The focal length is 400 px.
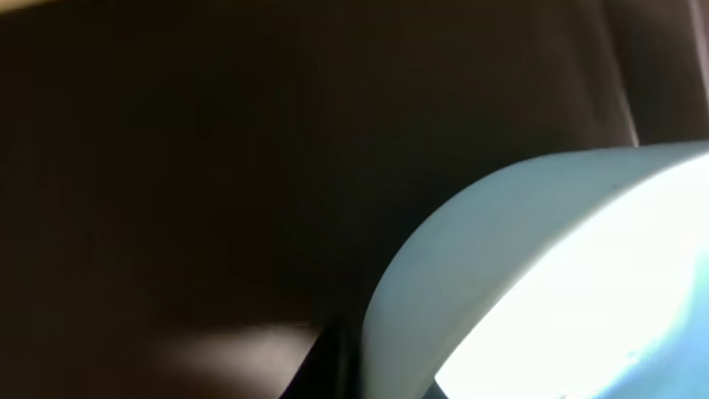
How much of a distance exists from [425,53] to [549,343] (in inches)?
3.42

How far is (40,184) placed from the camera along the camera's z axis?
0.08 meters

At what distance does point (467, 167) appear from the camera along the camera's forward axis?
107 millimetres

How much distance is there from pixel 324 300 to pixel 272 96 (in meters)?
0.05

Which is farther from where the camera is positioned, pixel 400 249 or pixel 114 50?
pixel 400 249

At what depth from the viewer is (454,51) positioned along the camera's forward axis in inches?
3.80

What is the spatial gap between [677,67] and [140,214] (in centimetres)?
15.2

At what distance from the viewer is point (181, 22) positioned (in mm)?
79

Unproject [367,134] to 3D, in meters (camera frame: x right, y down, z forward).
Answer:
(0.003, -0.016, 0.097)

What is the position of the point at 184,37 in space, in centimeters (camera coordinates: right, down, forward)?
(-3.4, -3.2, 8.0)

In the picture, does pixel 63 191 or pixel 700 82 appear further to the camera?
pixel 700 82

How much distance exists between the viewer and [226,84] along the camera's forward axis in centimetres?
8.5

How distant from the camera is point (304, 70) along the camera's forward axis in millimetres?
88

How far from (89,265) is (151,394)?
3.8 centimetres

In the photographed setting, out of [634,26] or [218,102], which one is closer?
[218,102]

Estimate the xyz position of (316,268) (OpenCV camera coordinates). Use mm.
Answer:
(-10, 18, 103)

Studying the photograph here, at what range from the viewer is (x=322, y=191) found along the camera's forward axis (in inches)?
3.85

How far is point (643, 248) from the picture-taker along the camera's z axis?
10.9 centimetres

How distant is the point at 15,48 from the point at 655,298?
0.17m

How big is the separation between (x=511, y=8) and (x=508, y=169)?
0.130 ft

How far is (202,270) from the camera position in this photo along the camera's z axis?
3.75 inches
